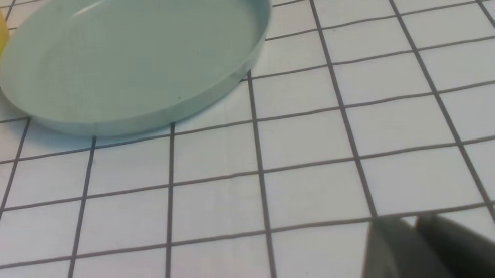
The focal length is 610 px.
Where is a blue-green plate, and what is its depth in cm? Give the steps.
Position in the image: (136, 49)
Opposite edges: (4, 93), (270, 4)
Size in the image = √((270 - 4)² + (93 - 4)²) = 280 px
Actual size ≈ 18.9 cm
Distance = focal length · actual size / size in the image = 610 · 18.9 / 280 = 41.2 cm
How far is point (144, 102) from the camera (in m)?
0.387
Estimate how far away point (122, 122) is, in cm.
35.4
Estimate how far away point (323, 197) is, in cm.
30.4
